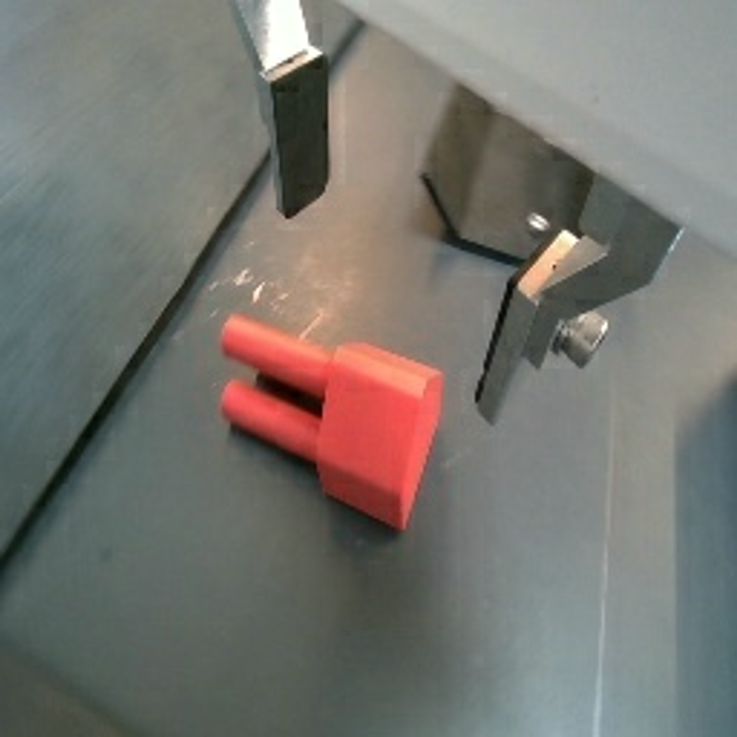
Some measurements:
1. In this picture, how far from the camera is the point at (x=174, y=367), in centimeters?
Roughly 25.3 cm
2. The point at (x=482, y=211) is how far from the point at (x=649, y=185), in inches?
Roughly 9.9 in
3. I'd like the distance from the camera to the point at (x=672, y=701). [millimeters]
Roughly 175 mm
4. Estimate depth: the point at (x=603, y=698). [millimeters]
Roughly 176 mm
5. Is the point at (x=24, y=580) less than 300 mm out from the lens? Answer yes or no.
Yes
